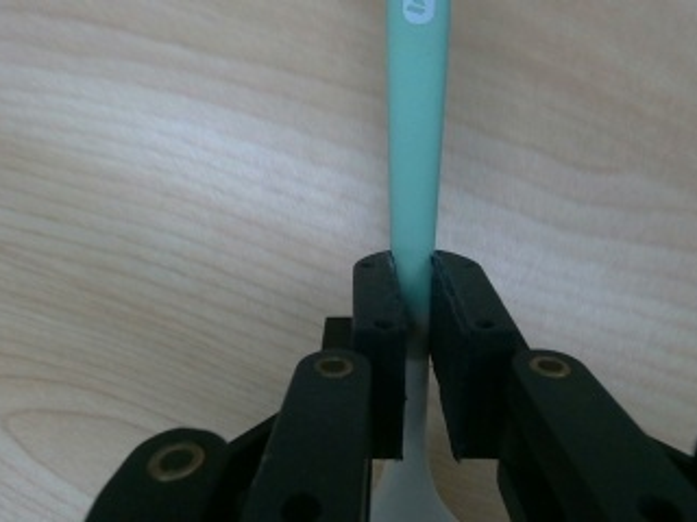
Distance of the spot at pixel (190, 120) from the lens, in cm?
14.4 cm or so.

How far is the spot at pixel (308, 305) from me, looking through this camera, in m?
Close to 0.136 m.

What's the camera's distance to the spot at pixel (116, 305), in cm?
Close to 14.1 cm.

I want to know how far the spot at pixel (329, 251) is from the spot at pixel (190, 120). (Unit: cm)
Looks like 5.8 cm.

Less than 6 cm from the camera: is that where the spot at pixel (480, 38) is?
no

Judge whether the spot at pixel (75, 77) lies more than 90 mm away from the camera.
yes

